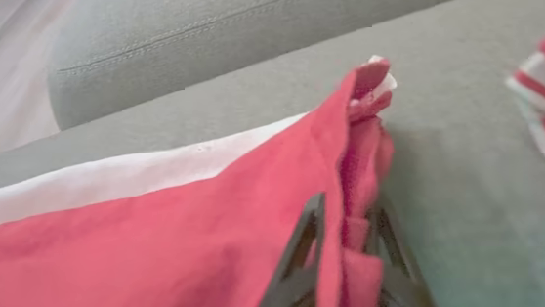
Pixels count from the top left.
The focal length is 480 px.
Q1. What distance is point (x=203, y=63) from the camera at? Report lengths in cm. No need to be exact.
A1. Point (x=203, y=63) sits about 48 cm away.

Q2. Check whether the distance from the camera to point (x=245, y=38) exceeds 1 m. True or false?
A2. false

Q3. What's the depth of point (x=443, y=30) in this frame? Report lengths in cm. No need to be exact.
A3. Around 25 cm.

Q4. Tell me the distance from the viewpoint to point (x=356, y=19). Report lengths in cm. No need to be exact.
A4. Estimated at 44 cm.

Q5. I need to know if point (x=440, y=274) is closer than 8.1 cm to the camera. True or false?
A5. false

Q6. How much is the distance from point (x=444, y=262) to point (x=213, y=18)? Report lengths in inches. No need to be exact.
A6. Approximately 15 in.

